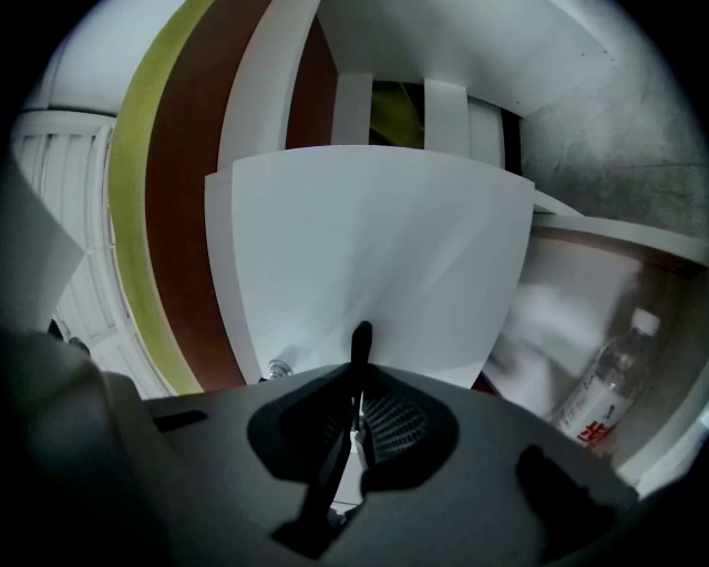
Query: Find which of pixel (x=370, y=141) and pixel (x=244, y=332) lies farther from the camera.
Result: pixel (x=370, y=141)
Query: From the camera, how far is pixel (x=464, y=153) in cm? Digits only.
Result: 39.1
Query: Judging from the image, how far is pixel (x=247, y=331) from pixel (x=214, y=328) in cm? Digits only.
Result: 4.2
Query: Which of pixel (x=458, y=140) and pixel (x=247, y=331) is at the greater distance from the camera?
Result: pixel (x=458, y=140)
